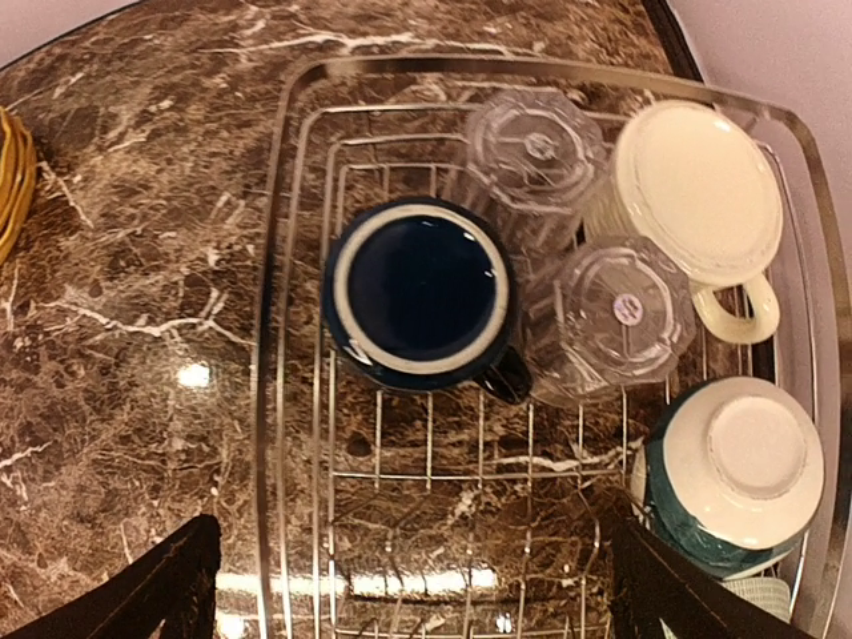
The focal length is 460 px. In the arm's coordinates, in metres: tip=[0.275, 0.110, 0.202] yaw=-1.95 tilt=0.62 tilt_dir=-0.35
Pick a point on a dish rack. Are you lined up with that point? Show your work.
Dish rack: at (445, 515)
Where the gripper would land if lowered vertically: (424, 455)
Gap right in the image: about 0.014 m
Gap up in the image: about -0.040 m
Image right, in the arm's axes = (cos(yaw), sin(yaw)) = (cos(-1.95), sin(-1.95)) = (-0.370, -0.929)
Image up, in the arm's axes = (-sin(yaw), cos(yaw)) = (0.929, -0.370)
Move = gap right * image right + gap up * image up = 0.014 * (-0.370, -0.929) + (-0.040) * (0.929, -0.370) = (-0.042, 0.002) m
New position = tip + move = (0.275, 0.110) + (-0.042, 0.002) = (0.233, 0.112) m
Distance to move = sqrt((-0.042)^2 + 0.002^2) = 0.042 m
Lined up (within 0.02 m)? 0.042 >= 0.02, so no
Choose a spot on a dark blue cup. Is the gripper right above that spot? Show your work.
Dark blue cup: at (418, 285)
Where the gripper would land if lowered vertically: (424, 455)
Gap right in the image: about 0.000 m
Gap up in the image: about 0.081 m
Image right, in the arm's axes = (cos(yaw), sin(yaw)) = (cos(-1.95), sin(-1.95)) = (-0.370, -0.929)
Image up, in the arm's axes = (-sin(yaw), cos(yaw)) = (0.929, -0.370)
Move = gap right * image right + gap up * image up = 0.000 * (-0.370, -0.929) + 0.081 * (0.929, -0.370) = (0.075, -0.030) m
New position = tip + move = (0.275, 0.110) + (0.075, -0.030) = (0.350, 0.080) m
Distance to move = sqrt(0.075^2 + (-0.030)^2) = 0.081 m
Lined up (within 0.02 m)? 0.081 >= 0.02, so no
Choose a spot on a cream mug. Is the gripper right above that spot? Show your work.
Cream mug: at (690, 185)
Where the gripper would land if lowered vertically: (424, 455)
Gap right in the image: about 0.130 m
Gap up in the image: about 0.129 m
Image right, in the arm's axes = (cos(yaw), sin(yaw)) = (cos(-1.95), sin(-1.95)) = (-0.370, -0.929)
Image up, in the arm's axes = (-sin(yaw), cos(yaw)) = (0.929, -0.370)
Move = gap right * image right + gap up * image up = 0.130 * (-0.370, -0.929) + 0.129 * (0.929, -0.370) = (0.072, -0.169) m
New position = tip + move = (0.275, 0.110) + (0.072, -0.169) = (0.347, -0.059) m
Distance to move = sqrt(0.072^2 + (-0.169)^2) = 0.184 m
Lined up (within 0.02 m)? 0.184 >= 0.02, so no
